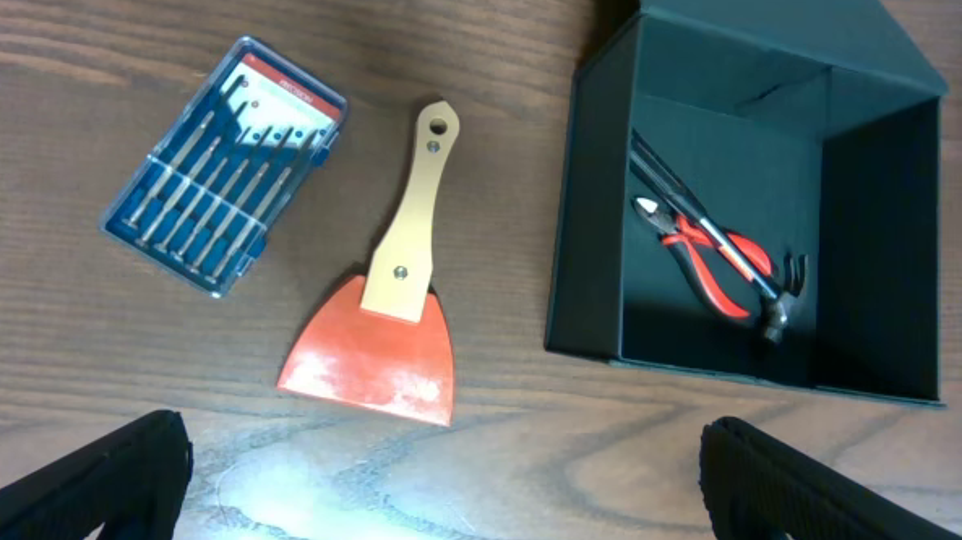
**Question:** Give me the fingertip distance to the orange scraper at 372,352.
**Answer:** 196mm

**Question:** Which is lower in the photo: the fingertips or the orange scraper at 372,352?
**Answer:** the fingertips

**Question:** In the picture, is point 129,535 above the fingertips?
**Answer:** no

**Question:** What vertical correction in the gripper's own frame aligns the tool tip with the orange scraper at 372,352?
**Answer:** 100mm down

